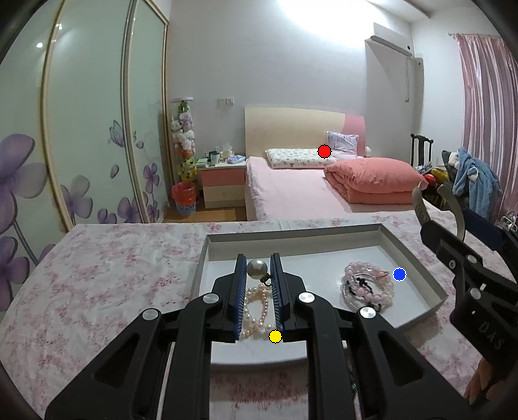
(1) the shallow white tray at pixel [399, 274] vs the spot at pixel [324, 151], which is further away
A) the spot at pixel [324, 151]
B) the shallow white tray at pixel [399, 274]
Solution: A
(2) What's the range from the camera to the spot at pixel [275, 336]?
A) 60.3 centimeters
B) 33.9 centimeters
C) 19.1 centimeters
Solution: C
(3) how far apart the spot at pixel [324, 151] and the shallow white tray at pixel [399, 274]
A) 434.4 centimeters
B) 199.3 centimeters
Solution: B
